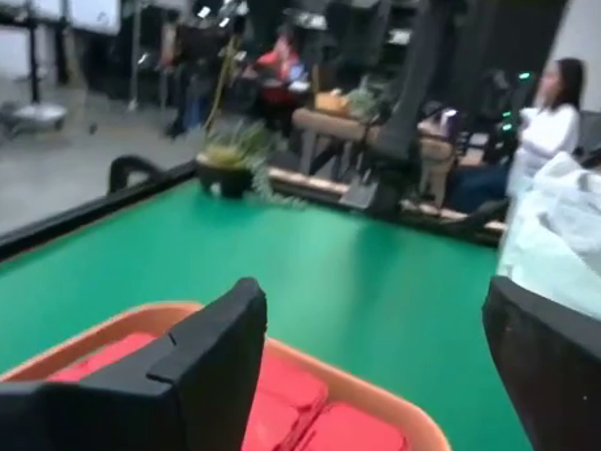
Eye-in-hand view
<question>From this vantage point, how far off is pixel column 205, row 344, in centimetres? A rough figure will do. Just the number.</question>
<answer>7</answer>
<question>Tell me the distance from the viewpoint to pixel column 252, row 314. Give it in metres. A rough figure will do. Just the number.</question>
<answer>0.09</answer>
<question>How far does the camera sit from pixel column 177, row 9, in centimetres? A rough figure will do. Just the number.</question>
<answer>438</answer>
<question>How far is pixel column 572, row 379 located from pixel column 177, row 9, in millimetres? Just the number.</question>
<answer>5014</answer>
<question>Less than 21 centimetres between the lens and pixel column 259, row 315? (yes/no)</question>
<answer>Yes</answer>
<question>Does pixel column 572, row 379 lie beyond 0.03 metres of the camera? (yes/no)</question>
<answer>Yes</answer>
